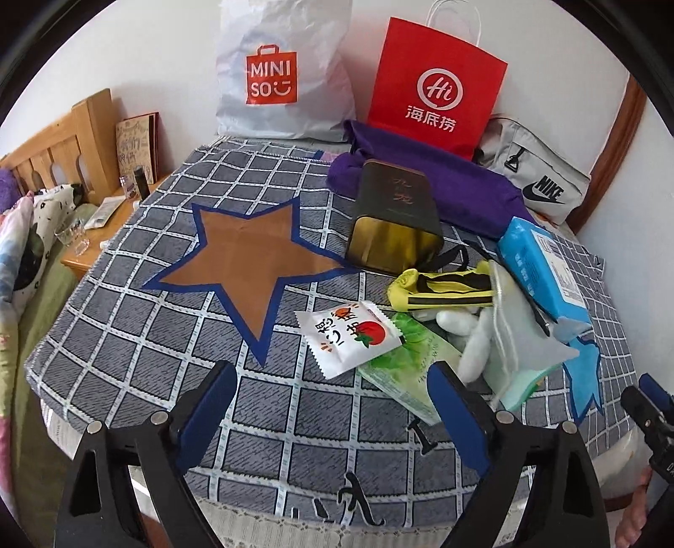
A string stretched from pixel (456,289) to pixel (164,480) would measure 0.209 meters.
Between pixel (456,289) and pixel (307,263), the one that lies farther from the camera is pixel (307,263).
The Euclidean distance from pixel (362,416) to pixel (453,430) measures 0.097 meters.
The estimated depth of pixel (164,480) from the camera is 0.041 meters.
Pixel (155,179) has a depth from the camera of 0.567 meters.
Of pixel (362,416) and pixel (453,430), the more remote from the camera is pixel (362,416).
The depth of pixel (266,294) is 0.211 meters.
